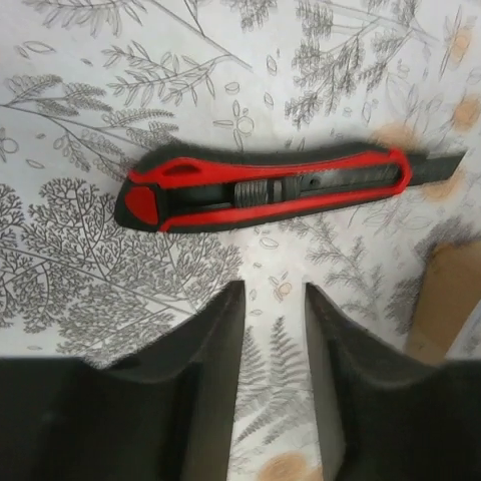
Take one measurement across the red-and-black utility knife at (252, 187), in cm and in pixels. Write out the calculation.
Physical span ≈ 14.0 cm
Edges: (122, 188), (407, 186)
Span in pixels = √((407 - 122)² + (188 - 186)²) = 285 px
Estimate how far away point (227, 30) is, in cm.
16.5
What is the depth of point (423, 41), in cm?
19.8
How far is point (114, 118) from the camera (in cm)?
16.4
